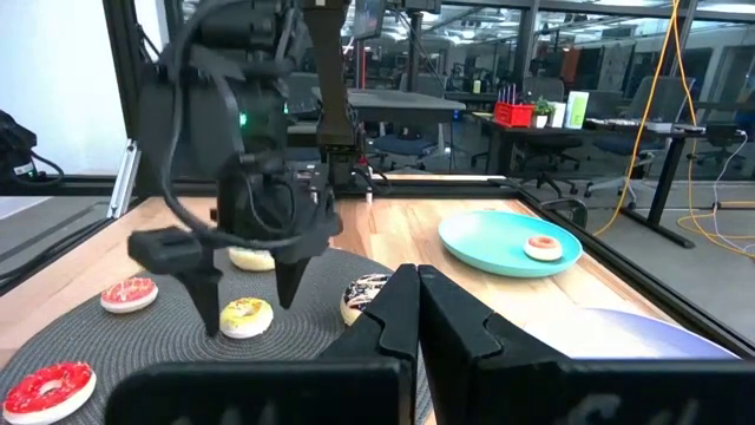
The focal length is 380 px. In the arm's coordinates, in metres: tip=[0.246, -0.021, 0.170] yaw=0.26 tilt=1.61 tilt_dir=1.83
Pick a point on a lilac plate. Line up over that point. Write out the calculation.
Lilac plate: pixel (593, 332)
Spot straight below the gripper: below the image
Error right in the image ≈ 0.205 m
Error up in the image ≈ 0.227 m
Image right, in the arm's axes = (cos(yaw), sin(yaw)) = (cos(0.26), sin(0.26)) = (0.966, 0.257)
Image up, in the arm's axes = (-sin(yaw), cos(yaw)) = (-0.257, 0.966)
Move = error right × image right + error up × image up = 0.205 × (0.966, 0.257) + 0.227 × (-0.257, 0.966) = (0.140, 0.272) m
Goal = tip + move = (0.246, -0.021) + (0.140, 0.272) = (0.386, 0.251) m
Distance to move = √(0.140² + 0.272²) = 0.306 m
Already lined up (within 0.02 m)? 0.306 ≥ 0.02, so no
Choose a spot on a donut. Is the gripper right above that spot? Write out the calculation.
Donut: pixel (248, 313)
Spot straight below the gripper: below the image
Error right in the image ≈ -0.137 m
Error up in the image ≈ 0.217 m
Image right, in the arm's axes = (cos(yaw), sin(yaw)) = (cos(0.26), sin(0.26)) = (0.966, 0.257)
Image up, in the arm's axes = (-sin(yaw), cos(yaw)) = (-0.257, 0.966)
Move = error right × image right + error up × image up = -0.137 × (0.966, 0.257) + 0.217 × (-0.257, 0.966) = (-0.188, 0.174) m
Goal = tip + move = (0.246, -0.021) + (-0.188, 0.174) = (0.058, 0.153) m
Distance to move = √((-0.188)² + 0.174²) = 0.256 m
Lined up (within 0.02 m)? 0.256 ≥ 0.02, so no
